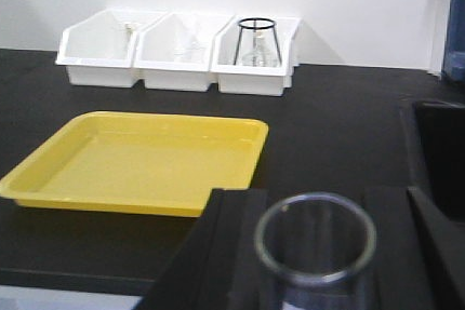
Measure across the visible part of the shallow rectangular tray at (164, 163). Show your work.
Real size ≈ 33.6 cm
Opposite edges: (27, 156), (253, 169)
Apparent size = sqrt((253 - 27)^2 + (169 - 156)^2) = 226 px
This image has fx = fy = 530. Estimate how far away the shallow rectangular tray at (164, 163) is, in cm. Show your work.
Depth = focal length * real size / apparent size = 530 * 33.6 / 226 = 78.8 cm
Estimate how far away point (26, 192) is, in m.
0.735
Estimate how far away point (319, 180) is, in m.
0.793
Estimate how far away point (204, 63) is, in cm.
106.9
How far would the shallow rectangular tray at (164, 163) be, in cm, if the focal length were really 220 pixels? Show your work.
Depth = focal length * real size / apparent size = 220 * 33.6 / 226 = 32.7 cm
